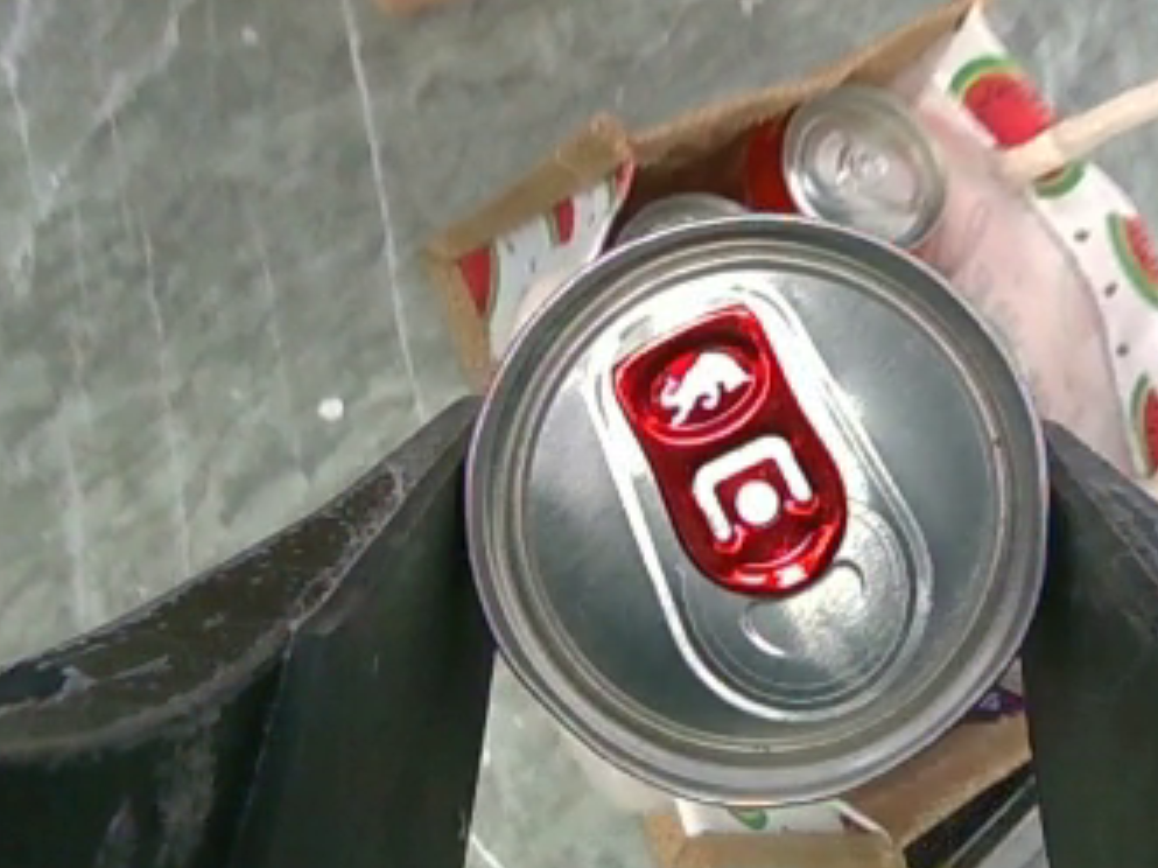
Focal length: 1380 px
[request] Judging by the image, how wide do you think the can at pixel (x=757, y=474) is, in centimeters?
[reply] 5.1 cm
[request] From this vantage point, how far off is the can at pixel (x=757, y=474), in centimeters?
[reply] 12.3 cm
